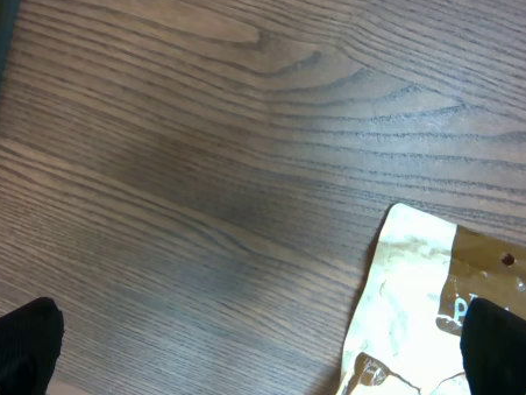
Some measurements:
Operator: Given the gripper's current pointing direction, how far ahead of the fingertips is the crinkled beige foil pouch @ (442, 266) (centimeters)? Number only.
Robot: 12.7
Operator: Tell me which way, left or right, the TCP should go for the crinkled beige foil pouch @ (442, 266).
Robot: right
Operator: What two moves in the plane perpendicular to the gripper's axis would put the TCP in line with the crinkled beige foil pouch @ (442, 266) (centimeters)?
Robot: 12.1 to the right, 8.3 down
